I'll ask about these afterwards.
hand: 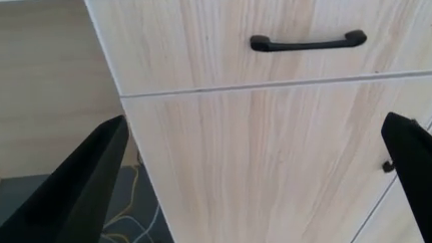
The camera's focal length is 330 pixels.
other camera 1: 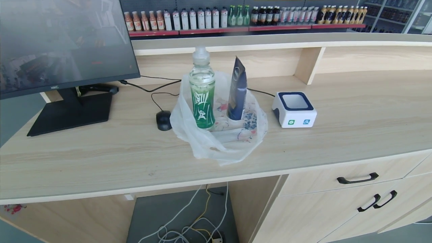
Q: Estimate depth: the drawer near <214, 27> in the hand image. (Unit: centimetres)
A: around 33.6 centimetres
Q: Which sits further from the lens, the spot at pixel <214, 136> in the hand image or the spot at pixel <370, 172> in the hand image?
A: the spot at pixel <370, 172> in the hand image
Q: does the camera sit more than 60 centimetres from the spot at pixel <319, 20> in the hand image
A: no
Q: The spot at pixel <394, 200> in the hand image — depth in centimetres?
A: around 71.4 centimetres
